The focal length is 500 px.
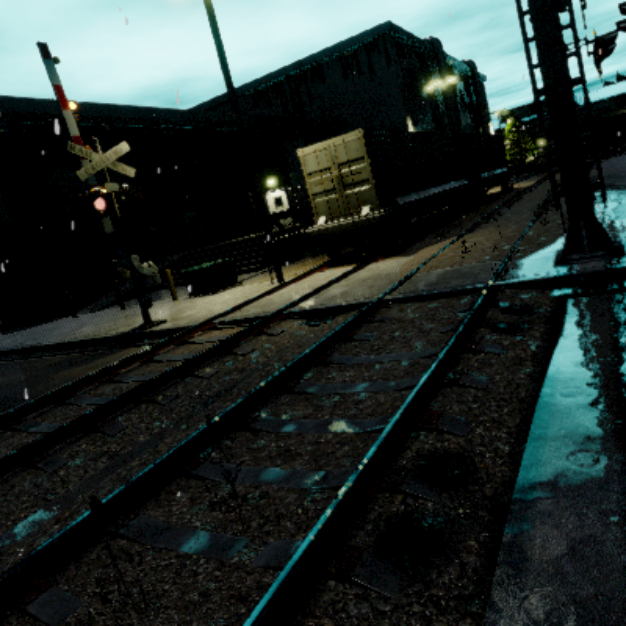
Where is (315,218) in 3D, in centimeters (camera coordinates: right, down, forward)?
(10, -334, 1716)

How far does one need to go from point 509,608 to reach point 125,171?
44.3 ft

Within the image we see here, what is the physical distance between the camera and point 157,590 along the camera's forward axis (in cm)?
345

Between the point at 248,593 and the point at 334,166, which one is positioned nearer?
the point at 248,593

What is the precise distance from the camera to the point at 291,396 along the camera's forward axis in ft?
20.5

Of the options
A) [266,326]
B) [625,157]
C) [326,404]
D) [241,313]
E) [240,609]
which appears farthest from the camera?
[625,157]

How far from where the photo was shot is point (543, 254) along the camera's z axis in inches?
394

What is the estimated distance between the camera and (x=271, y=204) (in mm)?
32105

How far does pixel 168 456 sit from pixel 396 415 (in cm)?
219

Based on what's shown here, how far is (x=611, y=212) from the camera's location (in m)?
14.3

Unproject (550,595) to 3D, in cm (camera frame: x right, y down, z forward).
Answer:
(124, 145, 272)

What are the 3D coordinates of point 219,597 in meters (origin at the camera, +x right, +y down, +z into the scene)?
(-0.56, 1.72, 3.23)

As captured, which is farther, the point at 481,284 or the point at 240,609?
the point at 481,284

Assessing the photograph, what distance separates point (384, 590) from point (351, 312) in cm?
721

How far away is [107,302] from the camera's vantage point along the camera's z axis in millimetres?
23832

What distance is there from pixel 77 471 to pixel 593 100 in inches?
3312

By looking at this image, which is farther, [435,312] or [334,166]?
[334,166]

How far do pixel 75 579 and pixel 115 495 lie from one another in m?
0.70

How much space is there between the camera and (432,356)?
6283 millimetres

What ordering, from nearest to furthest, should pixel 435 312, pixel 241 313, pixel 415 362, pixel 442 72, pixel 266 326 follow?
pixel 415 362 < pixel 435 312 < pixel 266 326 < pixel 241 313 < pixel 442 72

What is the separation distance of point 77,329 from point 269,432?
47.9 feet

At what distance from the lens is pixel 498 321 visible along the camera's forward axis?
690 centimetres

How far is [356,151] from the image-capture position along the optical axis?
51.5 ft
